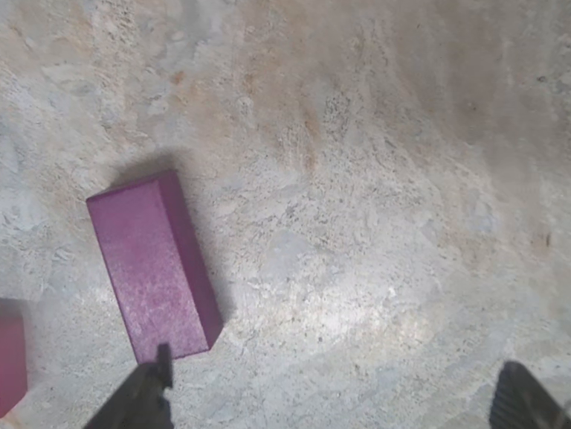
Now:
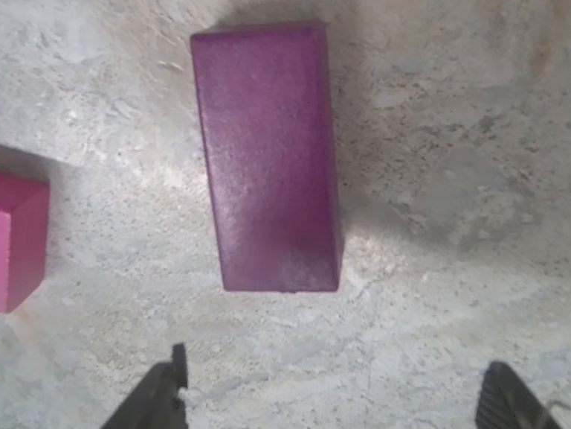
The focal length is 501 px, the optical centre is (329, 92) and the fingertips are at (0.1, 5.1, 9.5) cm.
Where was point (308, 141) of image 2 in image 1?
[172, 248]
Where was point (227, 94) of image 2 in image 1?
[113, 230]
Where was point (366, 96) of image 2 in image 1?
[211, 210]
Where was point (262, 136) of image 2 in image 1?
[141, 253]
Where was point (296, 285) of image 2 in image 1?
[183, 351]
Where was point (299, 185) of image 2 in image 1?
[173, 279]
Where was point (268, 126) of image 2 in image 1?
[143, 245]
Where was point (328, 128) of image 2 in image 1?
[189, 237]
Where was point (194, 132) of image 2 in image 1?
[102, 259]
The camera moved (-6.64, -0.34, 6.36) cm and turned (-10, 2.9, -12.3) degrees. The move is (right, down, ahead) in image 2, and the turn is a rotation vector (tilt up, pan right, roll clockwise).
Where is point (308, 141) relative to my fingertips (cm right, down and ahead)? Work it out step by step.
Match in image 1: (172, 248)
Lens distortion: small
Corrected for the turn = (172, 248) rotated by (10, -2.9, 12.3) degrees = (129, 120)
Parallax in x = 129 - 308 = -179 px
Pixels from centre = 129 - 329 = -200 px
Depth = (focal length · move right - pixels from centre · move ahead) / parallax = (501 · (-6.64) - (-200) · 6.36) / (-179) = (-3326.64 - (-1272)) / (-179) = -2054.64 / (-179) = 11.5 cm
Right of the camera = (x - centre x) · depth / focal length = (308 - 329) · 11.5 / 501 = -0.5 cm
Down from the camera = (y - centre y) · depth / focal length = (141 - 92) · 11.5 / 501 = 1.1 cm
From the fingertips = (right, down, depth) - fingertips = (-0.5, 1.1, 11.5) - (0.1, 5.1, 9.5) = (-0.6, -4.0, 2.0) cm
Between the fingers? no
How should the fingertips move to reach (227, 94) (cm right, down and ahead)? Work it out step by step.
Match in image 1: (113, 230)
Lens distortion: small
Corrected for the turn = (113, 230) rotated by (10, -2.9, 12.3) degrees = (73, 91)
Parallax in x = 73 - 227 = -154 px
Pixels from centre = 73 - 329 = -256 px
Depth = (focal length · move right - pixels from centre · move ahead) / parallax = (501 · (-6.64) - (-256) · 6.36) / (-154) = (-3326.64 - (-1628.16)) / (-154) = -1698.48 / (-154) = 11.0 cm
Right of the camera = (x - centre x) · depth / focal length = (227 - 329) · 11.0 / 501 = -2.2 cm
Down from the camera = (y - centre y) · depth / focal length = (94 - 92) · 11.0 / 501 = 0.0 cm
From the fingertips = (right, down, depth) - fingertips = (-2.2, 0.0, 11.0) - (0.1, 5.1, 9.5) = (-2.3, -5.1, 1.5) cm
Between the fingers? no
